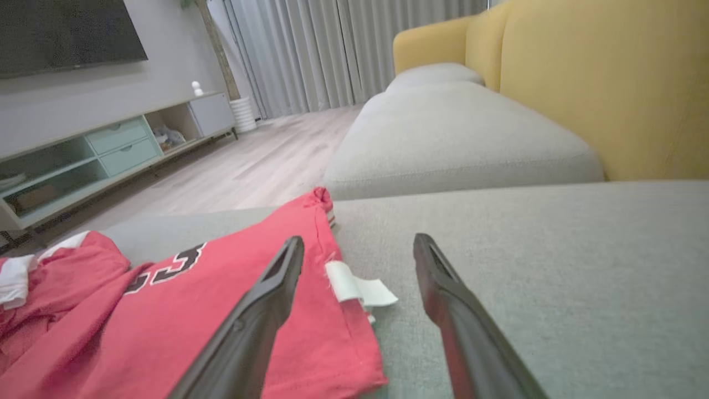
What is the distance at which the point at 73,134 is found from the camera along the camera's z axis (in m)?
1.545

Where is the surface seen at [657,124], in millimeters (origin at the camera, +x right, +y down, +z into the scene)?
(469, -151, 397)

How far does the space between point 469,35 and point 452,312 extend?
254.9cm

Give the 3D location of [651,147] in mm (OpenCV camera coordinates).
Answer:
(476, -119, 415)

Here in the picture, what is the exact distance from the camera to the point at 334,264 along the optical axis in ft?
0.601

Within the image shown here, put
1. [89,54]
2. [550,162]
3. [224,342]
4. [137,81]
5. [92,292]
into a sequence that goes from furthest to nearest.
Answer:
[137,81] > [89,54] > [550,162] > [92,292] > [224,342]

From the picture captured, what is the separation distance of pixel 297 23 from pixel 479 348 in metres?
3.914

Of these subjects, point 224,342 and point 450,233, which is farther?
point 450,233

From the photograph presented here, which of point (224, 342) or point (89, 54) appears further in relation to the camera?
point (89, 54)

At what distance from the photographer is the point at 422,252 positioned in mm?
97

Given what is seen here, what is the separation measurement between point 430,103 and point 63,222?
2.404m

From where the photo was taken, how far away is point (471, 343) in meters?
0.065

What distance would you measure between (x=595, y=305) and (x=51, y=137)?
270.8 centimetres

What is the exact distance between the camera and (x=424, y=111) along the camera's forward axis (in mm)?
832

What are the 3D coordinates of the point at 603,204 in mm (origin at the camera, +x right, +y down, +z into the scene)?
(261, -18, 279)

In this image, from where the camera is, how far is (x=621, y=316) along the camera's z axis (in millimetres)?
163

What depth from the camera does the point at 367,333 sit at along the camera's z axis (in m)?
0.164

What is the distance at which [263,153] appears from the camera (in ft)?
7.337

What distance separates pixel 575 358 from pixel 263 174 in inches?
70.99

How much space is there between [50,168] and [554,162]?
256.2 cm

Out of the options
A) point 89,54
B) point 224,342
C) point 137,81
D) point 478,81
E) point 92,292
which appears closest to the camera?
point 224,342

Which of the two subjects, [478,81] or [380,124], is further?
[478,81]

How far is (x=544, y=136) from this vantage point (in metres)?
0.545
